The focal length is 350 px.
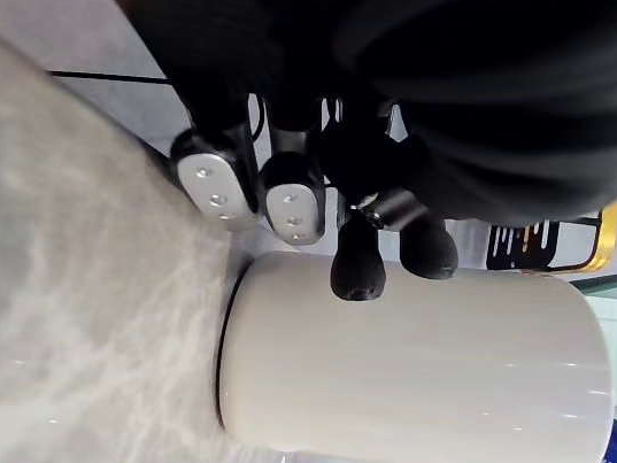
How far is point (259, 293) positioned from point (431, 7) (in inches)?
4.74

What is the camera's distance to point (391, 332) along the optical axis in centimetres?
13.0

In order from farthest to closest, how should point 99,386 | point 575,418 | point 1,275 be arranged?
1. point 575,418
2. point 99,386
3. point 1,275

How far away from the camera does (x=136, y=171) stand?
8.2cm

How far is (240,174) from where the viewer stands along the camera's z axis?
0.098 m

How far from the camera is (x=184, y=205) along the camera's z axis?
102 mm

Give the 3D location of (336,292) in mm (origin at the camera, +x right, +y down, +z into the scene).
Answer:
(9, 19, 105)

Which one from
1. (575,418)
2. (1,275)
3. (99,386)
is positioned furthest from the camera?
(575,418)

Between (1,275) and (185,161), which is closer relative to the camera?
(1,275)

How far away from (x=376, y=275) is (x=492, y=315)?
0.198 feet

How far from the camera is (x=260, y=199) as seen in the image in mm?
99

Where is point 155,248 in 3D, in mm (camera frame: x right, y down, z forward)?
(-38, 5, 90)

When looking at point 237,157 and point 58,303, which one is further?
point 237,157

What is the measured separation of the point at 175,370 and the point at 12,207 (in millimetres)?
66

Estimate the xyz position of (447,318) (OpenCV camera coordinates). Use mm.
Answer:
(55, 35, 129)

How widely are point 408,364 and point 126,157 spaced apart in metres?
0.112

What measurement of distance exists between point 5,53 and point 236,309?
0.359 ft

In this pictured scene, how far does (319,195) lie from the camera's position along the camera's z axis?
97 millimetres

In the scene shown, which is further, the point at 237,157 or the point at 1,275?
the point at 237,157

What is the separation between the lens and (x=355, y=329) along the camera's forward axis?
133 millimetres

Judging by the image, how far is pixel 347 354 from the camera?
130mm

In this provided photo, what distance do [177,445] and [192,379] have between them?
0.064ft

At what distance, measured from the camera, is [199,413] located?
0.122m
